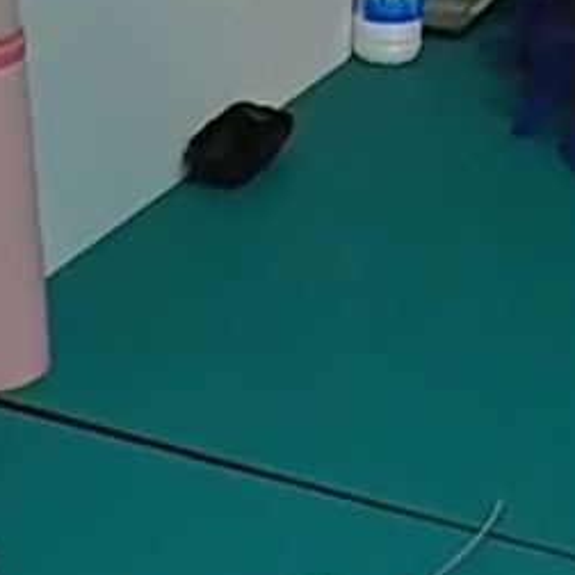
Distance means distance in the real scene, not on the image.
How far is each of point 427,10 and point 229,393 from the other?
41.7 cm

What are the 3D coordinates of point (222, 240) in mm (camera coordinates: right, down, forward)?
(-49, -35, 1036)

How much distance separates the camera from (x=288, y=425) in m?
1.121

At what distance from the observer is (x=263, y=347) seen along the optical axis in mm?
1077

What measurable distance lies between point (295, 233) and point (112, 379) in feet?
0.840

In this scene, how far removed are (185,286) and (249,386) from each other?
0.099 metres

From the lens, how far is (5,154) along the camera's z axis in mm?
709

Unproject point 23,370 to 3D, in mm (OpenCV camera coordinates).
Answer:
(-148, 47, 764)

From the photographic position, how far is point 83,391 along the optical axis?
1184 mm

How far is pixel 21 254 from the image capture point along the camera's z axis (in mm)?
740

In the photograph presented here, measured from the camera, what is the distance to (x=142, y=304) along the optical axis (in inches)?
43.72

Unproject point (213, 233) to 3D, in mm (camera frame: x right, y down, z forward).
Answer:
(-56, -40, 1036)

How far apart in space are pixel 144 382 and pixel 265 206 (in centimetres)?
22.7

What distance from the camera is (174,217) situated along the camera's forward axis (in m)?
1.052

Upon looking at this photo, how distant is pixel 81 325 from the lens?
115.1 centimetres

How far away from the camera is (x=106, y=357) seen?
1154 mm
